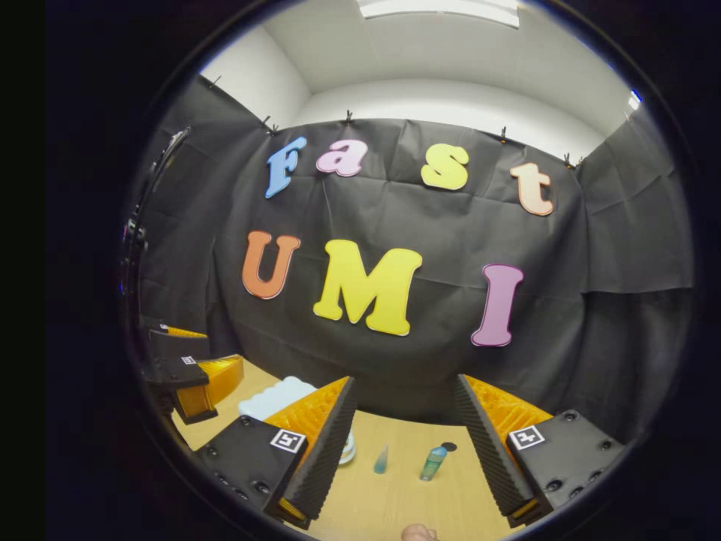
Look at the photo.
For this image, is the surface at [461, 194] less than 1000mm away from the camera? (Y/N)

Y

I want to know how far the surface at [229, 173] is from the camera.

1220mm

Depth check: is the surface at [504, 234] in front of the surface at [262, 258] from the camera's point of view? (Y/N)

Y

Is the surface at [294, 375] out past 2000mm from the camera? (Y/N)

N

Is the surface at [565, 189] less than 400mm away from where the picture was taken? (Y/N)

N

